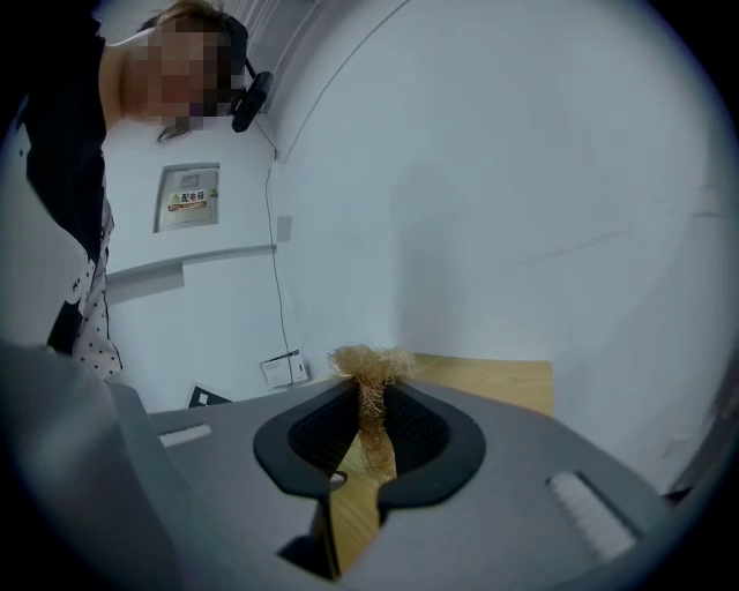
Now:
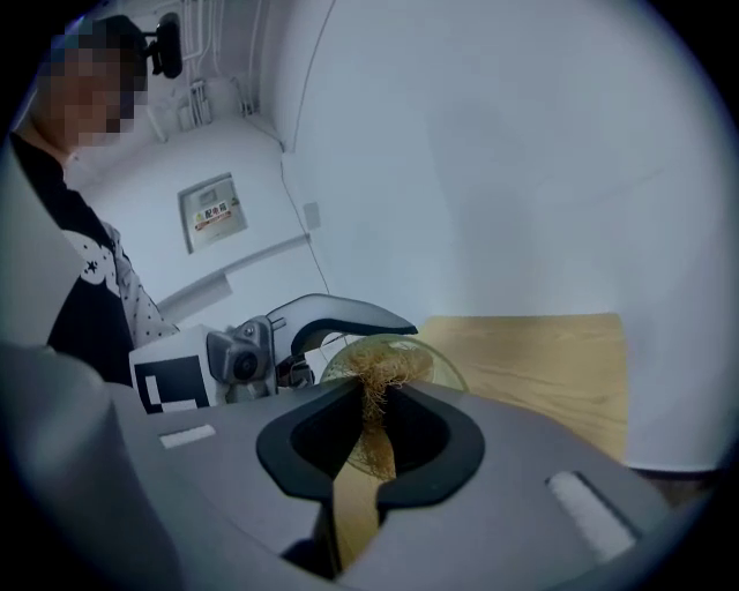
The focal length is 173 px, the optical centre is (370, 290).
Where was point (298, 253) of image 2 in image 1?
[260, 261]
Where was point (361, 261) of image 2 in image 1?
[320, 283]
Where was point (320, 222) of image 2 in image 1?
[289, 236]
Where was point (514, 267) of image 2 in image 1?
[453, 312]
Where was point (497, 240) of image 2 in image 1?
[441, 286]
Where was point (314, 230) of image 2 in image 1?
[282, 242]
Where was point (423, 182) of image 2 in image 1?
[387, 224]
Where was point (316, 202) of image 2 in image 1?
[292, 217]
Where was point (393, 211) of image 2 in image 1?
[357, 244]
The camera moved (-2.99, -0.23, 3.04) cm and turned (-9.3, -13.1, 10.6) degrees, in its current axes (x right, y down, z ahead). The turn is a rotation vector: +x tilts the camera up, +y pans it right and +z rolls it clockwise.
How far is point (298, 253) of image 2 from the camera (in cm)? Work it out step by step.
Same point in image 1: (260, 261)
Lens distortion: too large to triangulate
Estimated depth ≈ 119.7 cm
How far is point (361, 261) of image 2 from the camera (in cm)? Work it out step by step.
Same point in image 1: (320, 283)
Lens distortion: small
Corrected for the turn = (320, 283) rotated by (9.3, 13.1, -10.6) degrees = (357, 261)
Parallax in x = 357 - 361 = -4 px, too small to triangulate
Estimated depth ≈ 95.6 cm
